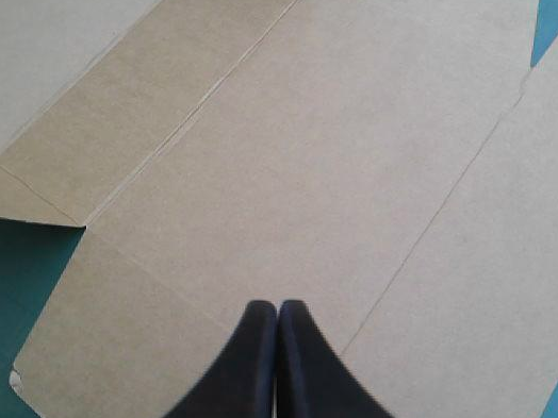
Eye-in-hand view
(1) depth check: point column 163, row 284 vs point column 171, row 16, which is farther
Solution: point column 171, row 16
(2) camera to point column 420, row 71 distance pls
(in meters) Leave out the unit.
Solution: 0.386
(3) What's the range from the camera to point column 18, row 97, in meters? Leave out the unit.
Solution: 0.400
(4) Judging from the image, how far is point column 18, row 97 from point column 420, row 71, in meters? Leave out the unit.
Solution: 0.302
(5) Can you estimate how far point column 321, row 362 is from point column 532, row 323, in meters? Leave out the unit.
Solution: 0.252
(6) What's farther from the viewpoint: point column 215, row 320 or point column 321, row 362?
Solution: point column 215, row 320
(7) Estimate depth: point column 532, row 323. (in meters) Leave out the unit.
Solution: 0.300
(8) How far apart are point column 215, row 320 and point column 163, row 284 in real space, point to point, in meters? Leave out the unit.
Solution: 0.041
